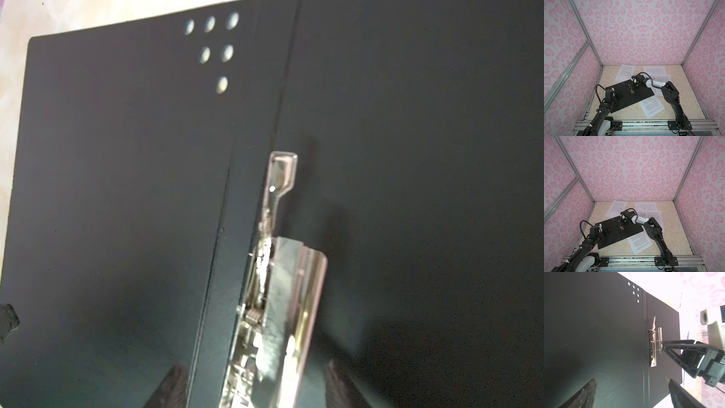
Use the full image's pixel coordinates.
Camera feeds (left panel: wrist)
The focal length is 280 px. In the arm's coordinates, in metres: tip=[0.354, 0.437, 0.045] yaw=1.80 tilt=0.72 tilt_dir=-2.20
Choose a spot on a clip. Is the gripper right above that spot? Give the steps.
Clip: at (283, 294)
Where the gripper would land: (280, 352)
Gap right in the image: about 0.003 m
Gap up in the image: about 0.024 m
Image right, in the arm's axes = (cos(yaw), sin(yaw)) = (cos(1.80), sin(1.80)) = (-0.227, 0.974)
Image up, in the arm's axes = (-sin(yaw), cos(yaw)) = (-0.974, -0.227)
Move = gap right * image right + gap up * image up = 0.003 * (-0.227, 0.974) + 0.024 * (-0.974, -0.227) = (-0.024, -0.003) m
New position = tip + move = (0.354, 0.437) + (-0.024, -0.003) = (0.330, 0.434) m
Length of the move = sqrt((-0.024)^2 + (-0.003)^2) = 0.024 m
Lined up (within 0.02 m)? 0.024 >= 0.02, so no
